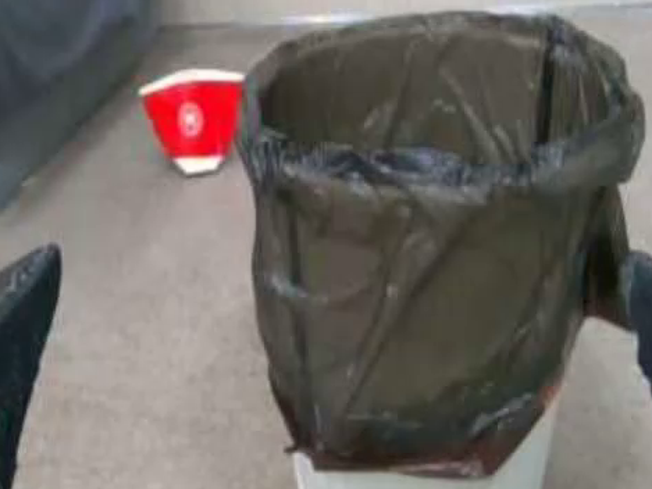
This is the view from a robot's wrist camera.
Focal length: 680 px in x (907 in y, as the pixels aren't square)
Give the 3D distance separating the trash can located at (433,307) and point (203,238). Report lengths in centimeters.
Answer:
50.8 centimeters
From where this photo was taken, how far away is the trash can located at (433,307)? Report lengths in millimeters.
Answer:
373 millimeters
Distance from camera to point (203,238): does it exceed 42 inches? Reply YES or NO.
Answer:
NO
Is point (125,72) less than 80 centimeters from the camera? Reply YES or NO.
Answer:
NO
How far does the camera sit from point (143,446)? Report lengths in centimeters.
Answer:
57.0 centimeters
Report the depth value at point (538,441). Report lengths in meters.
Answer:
0.453 meters
